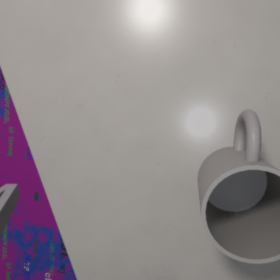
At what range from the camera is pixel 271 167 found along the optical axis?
0.642ft

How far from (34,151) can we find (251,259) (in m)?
0.244

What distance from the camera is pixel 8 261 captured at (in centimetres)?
35.2

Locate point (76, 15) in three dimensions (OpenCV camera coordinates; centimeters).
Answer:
(-6.7, -13.0, 30.6)

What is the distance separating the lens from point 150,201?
313 millimetres

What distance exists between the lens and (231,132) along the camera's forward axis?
0.958 feet

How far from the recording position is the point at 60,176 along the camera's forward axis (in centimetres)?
32.7

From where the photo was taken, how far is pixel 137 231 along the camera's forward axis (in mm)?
319

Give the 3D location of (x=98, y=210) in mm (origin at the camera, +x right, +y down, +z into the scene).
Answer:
(-47, 79, 324)

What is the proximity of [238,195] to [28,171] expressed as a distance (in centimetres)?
23.1

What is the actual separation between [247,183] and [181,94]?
0.356ft

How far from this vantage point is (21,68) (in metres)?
0.322

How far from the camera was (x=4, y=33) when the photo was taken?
32.1 centimetres

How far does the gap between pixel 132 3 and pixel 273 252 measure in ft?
0.830
